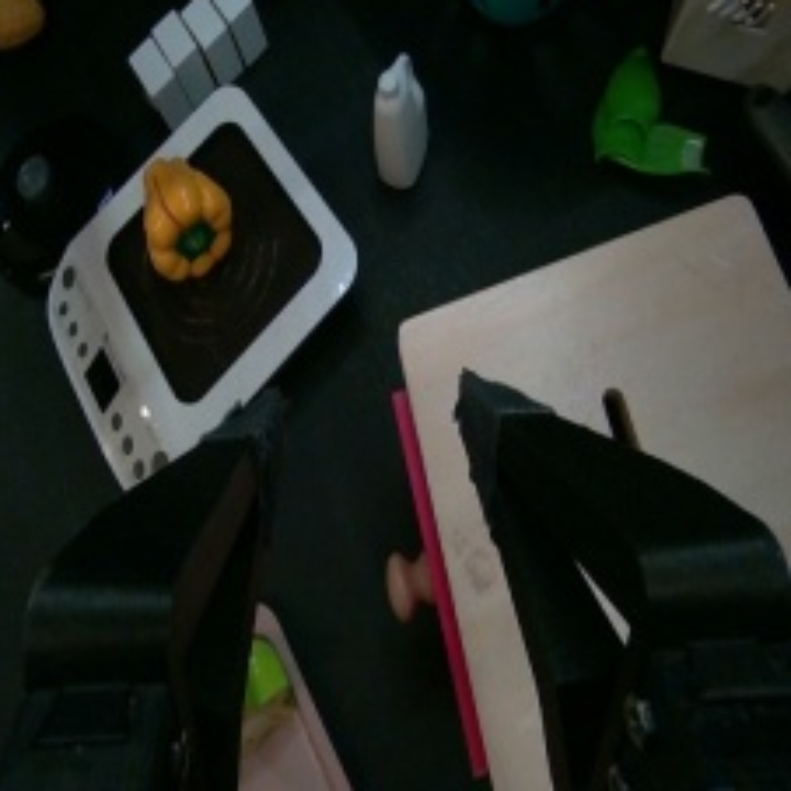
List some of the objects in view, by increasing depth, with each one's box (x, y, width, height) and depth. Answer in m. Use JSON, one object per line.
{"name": "wooden cutting board", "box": [399, 196, 392, 595], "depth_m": 0.216}
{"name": "yellow bell pepper", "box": [144, 158, 87, 122], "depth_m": 0.313}
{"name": "white plastic bottle", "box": [374, 52, 53, 137], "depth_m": 0.334}
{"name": "green plastic object", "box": [592, 49, 115, 126], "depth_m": 0.342}
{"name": "white rectangular block", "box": [130, 38, 62, 92], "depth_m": 0.394}
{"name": "white rectangular block", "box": [150, 10, 64, 98], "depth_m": 0.401}

